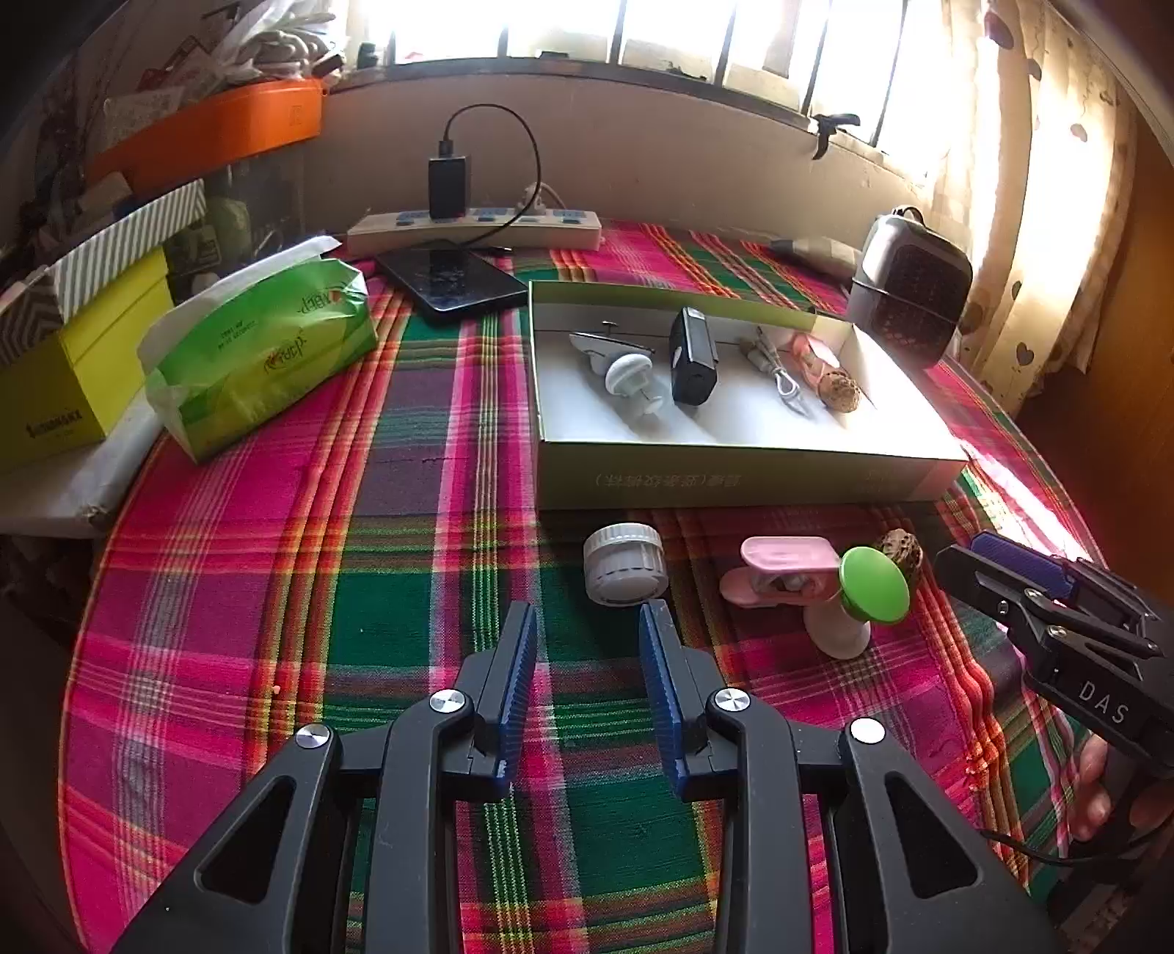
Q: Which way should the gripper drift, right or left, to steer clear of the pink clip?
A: Left
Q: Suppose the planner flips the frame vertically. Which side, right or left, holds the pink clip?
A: Right
